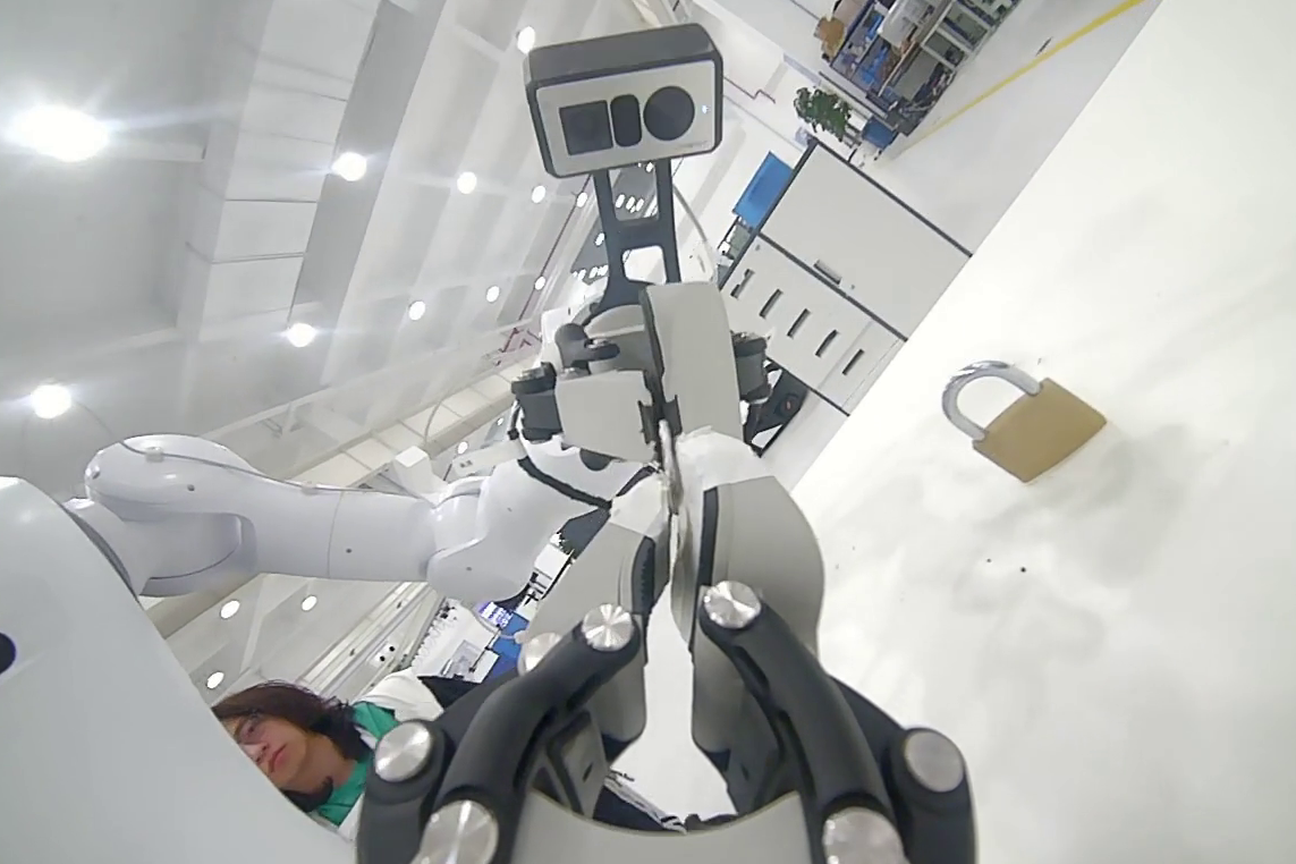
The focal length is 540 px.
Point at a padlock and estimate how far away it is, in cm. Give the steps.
Position in the image: (1030, 421)
Edge pixels: (989, 459), (1042, 379)
Span in pixels = sqrt((1042 - 989)**2 + (459 - 379)**2) = 96 px
Real span ~ 4.3 cm
Distance = focal length * real span / span in pixels = 540 * 4.3 / 96 = 24.2 cm
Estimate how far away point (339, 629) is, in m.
5.559
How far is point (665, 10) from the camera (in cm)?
515.7
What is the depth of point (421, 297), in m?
5.404
